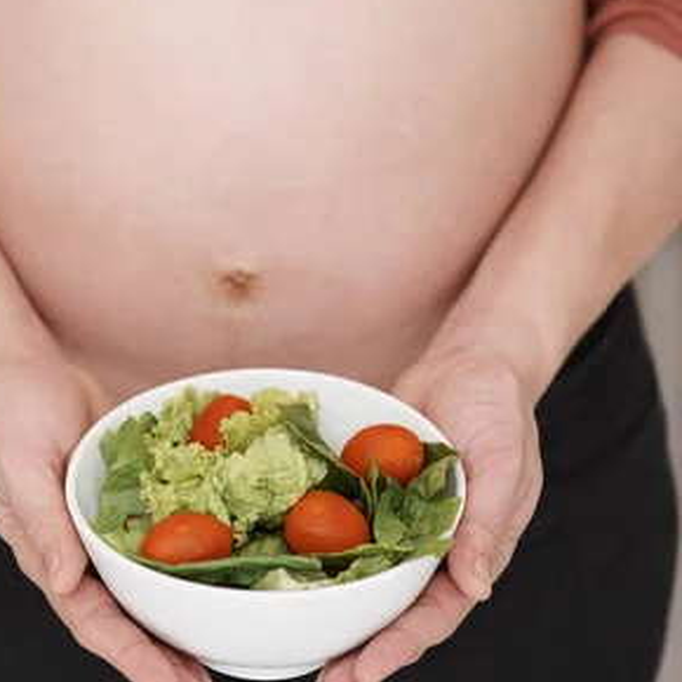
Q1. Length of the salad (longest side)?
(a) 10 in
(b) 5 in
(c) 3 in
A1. b

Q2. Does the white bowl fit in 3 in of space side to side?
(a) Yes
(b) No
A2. b

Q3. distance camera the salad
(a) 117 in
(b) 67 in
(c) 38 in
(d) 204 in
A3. c

